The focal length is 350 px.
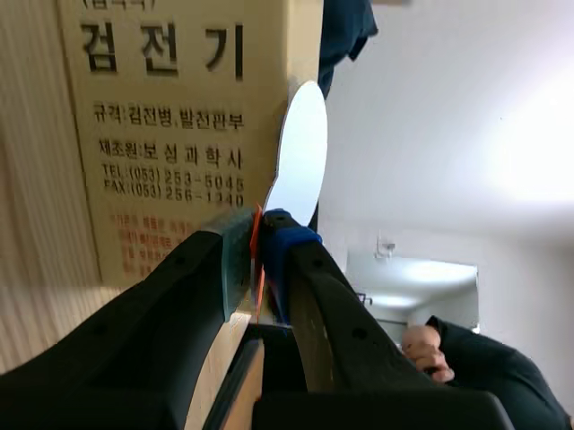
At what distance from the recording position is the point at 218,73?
0.14 m

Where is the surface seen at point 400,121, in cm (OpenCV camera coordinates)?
(46.4, -39.5, 151.0)

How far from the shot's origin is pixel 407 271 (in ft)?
8.90

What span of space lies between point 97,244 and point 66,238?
1.8 cm

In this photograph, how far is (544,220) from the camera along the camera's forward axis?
80.28 inches

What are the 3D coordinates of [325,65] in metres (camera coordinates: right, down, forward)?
(0.052, -0.236, 0.561)

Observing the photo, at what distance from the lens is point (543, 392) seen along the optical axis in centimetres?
73.7

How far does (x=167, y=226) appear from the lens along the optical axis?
0.551 ft

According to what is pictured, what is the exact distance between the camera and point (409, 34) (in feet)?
3.65

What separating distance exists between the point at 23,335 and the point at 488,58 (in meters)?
1.36

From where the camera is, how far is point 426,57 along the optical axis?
1182 millimetres

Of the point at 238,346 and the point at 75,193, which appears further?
the point at 238,346

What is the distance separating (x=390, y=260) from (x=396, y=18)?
186.2 cm

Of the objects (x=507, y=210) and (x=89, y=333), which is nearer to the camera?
(x=89, y=333)

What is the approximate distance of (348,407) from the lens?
4.2 centimetres

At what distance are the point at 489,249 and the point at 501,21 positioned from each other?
180.6 centimetres

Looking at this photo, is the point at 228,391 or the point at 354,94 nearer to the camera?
the point at 228,391
